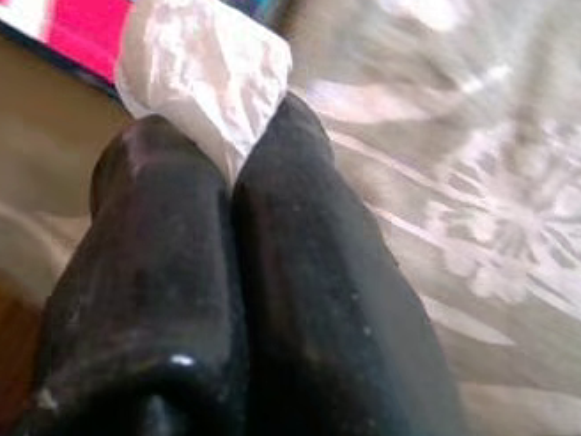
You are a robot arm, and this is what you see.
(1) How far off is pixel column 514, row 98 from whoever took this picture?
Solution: 22.8 centimeters.
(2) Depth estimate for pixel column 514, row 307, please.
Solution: 22.4 centimeters.
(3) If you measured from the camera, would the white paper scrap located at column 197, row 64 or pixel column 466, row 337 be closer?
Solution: The white paper scrap located at column 197, row 64.
